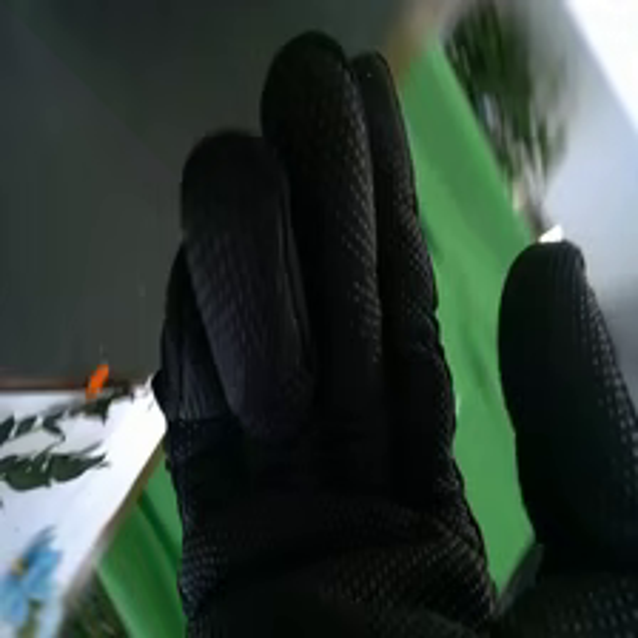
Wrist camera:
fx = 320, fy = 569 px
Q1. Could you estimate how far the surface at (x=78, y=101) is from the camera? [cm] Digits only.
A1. 12.7

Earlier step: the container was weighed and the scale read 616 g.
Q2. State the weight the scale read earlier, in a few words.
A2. 616 g

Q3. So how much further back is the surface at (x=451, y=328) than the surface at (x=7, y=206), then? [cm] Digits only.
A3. 125.7

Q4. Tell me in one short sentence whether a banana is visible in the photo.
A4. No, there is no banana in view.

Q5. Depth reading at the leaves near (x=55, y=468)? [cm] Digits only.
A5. 26.1

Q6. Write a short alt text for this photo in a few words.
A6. Black textured glove in close-up

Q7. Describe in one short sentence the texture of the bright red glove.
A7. The glove is actually black, with a dotted, mesh-like texture.

